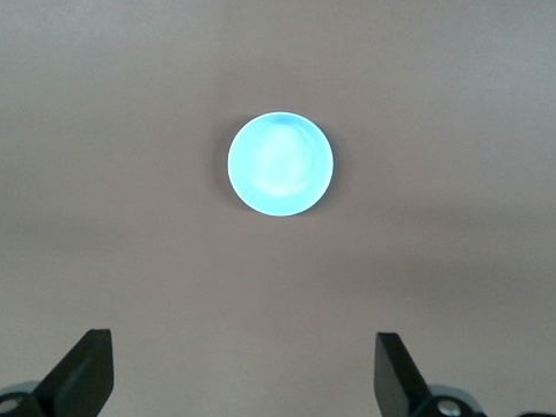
1. The blue bowl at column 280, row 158 sits on which side of the fingers, left or right? Tell me briefly.
Right!
2. Please tell me how far I should go up or down in the gripper's frame to center on the blue bowl. [cm] Tell me briefly.
Move 4.2 cm up.
3. What's the approach-axis offset to the blue bowl from the fingertips? [cm] Tell me briefly.
Estimated 38.5 cm.
